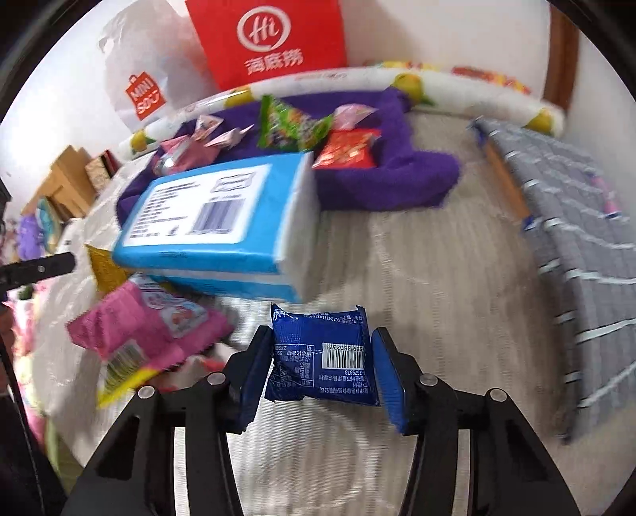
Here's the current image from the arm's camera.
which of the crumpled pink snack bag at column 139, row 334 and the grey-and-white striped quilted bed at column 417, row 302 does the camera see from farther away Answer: the grey-and-white striped quilted bed
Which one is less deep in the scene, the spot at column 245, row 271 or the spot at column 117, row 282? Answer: the spot at column 245, row 271
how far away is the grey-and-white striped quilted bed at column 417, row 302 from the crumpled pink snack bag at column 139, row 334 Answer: 6.7 inches
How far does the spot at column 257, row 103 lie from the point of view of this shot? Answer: 11.7 inches
